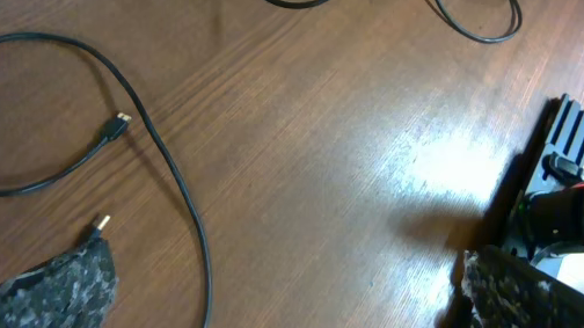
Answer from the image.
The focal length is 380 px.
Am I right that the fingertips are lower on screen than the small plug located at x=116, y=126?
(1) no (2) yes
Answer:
2
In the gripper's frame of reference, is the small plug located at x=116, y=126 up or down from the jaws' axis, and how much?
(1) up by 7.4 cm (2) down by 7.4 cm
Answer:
2
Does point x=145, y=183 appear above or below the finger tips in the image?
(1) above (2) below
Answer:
1
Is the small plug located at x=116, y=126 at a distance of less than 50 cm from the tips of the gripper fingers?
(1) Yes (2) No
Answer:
1
